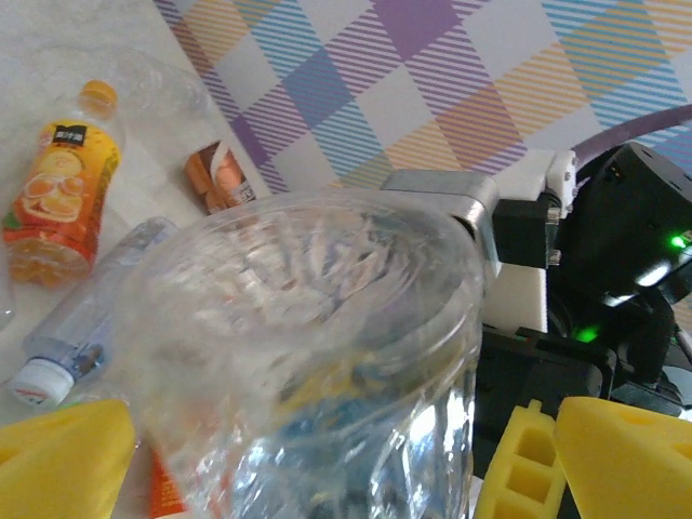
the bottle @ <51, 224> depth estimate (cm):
29.1
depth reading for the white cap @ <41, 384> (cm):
26.6
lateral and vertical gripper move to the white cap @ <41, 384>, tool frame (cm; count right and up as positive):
(-18.9, -11.5)
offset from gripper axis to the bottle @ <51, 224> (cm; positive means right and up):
(-20.0, -3.3)
